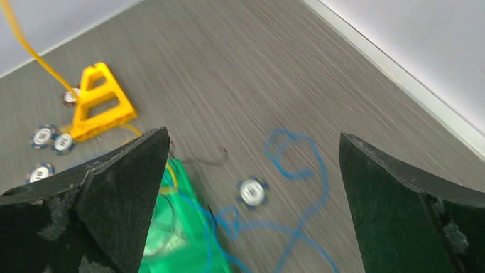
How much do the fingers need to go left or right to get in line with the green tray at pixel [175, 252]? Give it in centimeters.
8.8 left
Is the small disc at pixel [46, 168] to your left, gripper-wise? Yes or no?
Yes.
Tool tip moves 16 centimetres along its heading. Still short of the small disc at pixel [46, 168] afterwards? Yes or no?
No.
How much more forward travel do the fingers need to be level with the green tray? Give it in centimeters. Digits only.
0.5
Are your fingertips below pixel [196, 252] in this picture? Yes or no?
No.
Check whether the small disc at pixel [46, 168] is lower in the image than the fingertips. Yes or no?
Yes.
